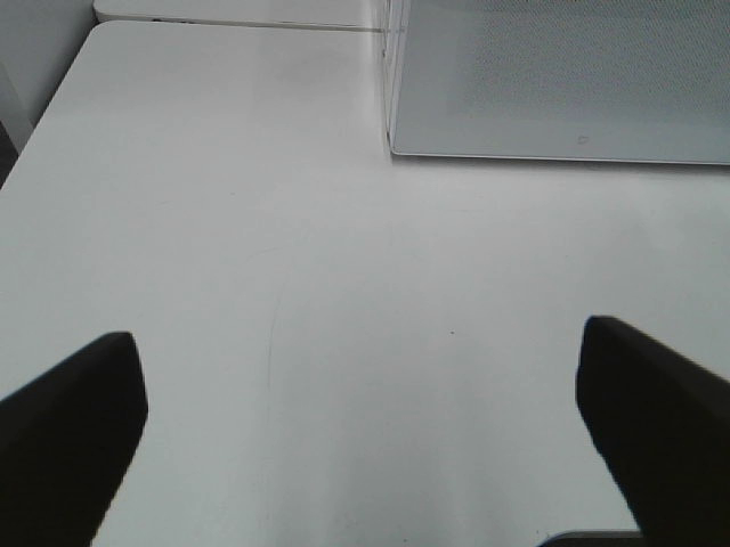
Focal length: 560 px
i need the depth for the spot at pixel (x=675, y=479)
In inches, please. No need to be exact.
4 in
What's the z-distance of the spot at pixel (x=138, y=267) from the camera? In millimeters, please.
447 mm
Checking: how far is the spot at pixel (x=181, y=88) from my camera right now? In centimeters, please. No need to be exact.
61 cm
